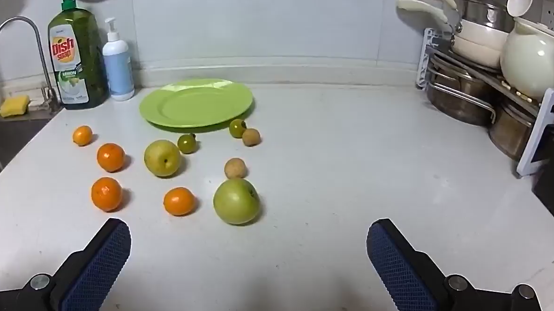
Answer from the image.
Shove the fruit near (235, 200) away from the dish soap bottle near (74, 39): does it go right or left in this picture? -> Right
Claim one: the fruit near (235, 200) is longer than the dish soap bottle near (74, 39). Claim two: the fruit near (235, 200) is shorter than the dish soap bottle near (74, 39). Which one can be accepted, claim two or claim one? -> Claim two
If you guide a person facing the camera toward the dish soap bottle near (74, 39) by clock directions, with 12 straight ahead, is it closer to 3 o'clock or 9 o'clock? -> 3 o'clock
Sorting the dish soap bottle near (74, 39) and the fruit near (235, 200) by pixel row counted from the top, smallest first, which ends up first in the list: the dish soap bottle near (74, 39) or the fruit near (235, 200)? -> The dish soap bottle
Suppose scene points in front of the lens get negative z values. Which object's z is the minimum of the two, the dish soap bottle near (74, 39) or the fruit near (235, 200)? -> The dish soap bottle
Standing equally far from each, which of the dish soap bottle near (74, 39) or the fruit near (235, 200) would call for the shorter focal length to fill the shot? -> The dish soap bottle
